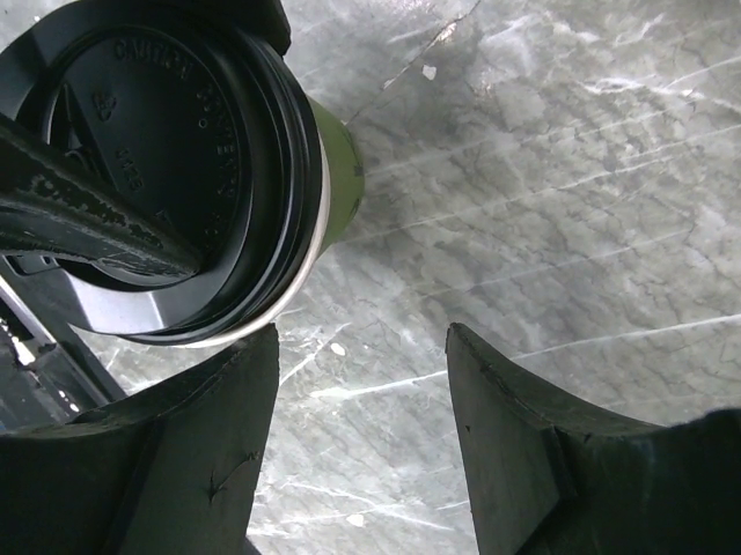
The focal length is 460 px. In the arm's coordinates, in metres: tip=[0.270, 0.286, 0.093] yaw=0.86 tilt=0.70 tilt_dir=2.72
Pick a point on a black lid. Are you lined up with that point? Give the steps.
Black lid: pixel (176, 104)
Going straight down, the gripper lands at: (407, 280)
Offset right in the image ~ -0.031 m
Offset up in the image ~ 0.065 m
Image right, in the arm's axes = (cos(yaw), sin(yaw)) = (cos(0.86), sin(0.86)) = (0.652, 0.758)
Image up, in the arm's axes = (-sin(yaw), cos(yaw)) = (-0.758, 0.652)
Move = offset right * image right + offset up * image up = -0.031 * (0.652, 0.758) + 0.065 * (-0.758, 0.652) = (-0.069, 0.019) m
Goal = tip + move = (0.270, 0.286) + (-0.069, 0.019) = (0.201, 0.305) m
Length of the move = sqrt((-0.069)**2 + 0.019**2) = 0.072 m
Lined up (within 0.02 m)? 0.072 >= 0.02, so no
